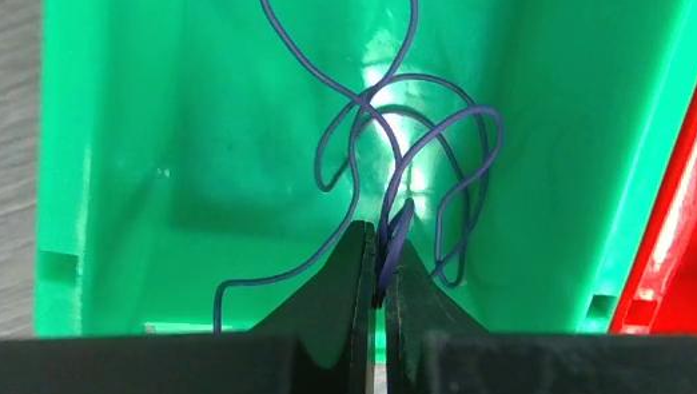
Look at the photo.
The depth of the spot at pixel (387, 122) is 18 cm.
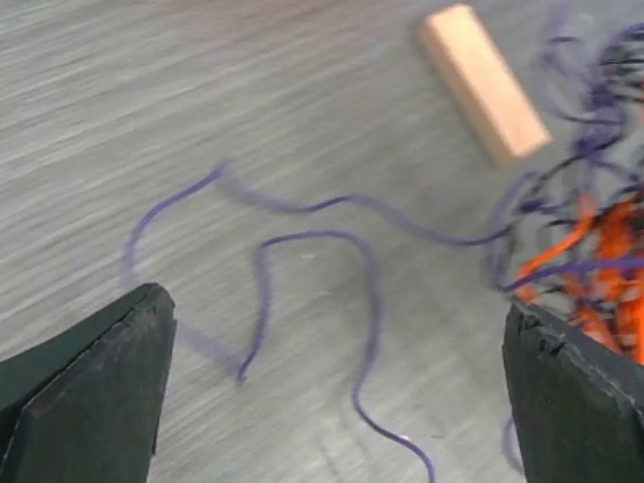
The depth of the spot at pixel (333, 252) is 27 cm.
